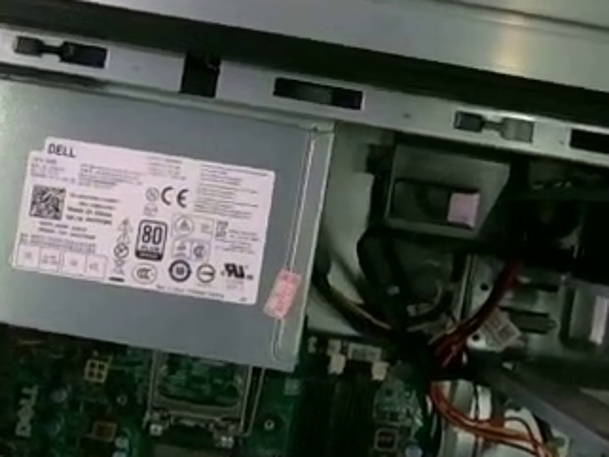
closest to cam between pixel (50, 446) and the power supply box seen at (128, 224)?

The power supply box seen at (128, 224) is the nearer one.

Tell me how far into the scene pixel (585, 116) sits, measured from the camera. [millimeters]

236 millimeters from the camera.

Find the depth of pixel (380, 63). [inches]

Looks like 8.9 inches.

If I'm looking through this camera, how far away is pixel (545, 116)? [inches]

Looks like 9.3 inches.

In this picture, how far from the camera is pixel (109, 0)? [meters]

0.378 meters or so.

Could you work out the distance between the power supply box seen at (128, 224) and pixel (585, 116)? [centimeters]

About 14.4 centimeters, straight-line.

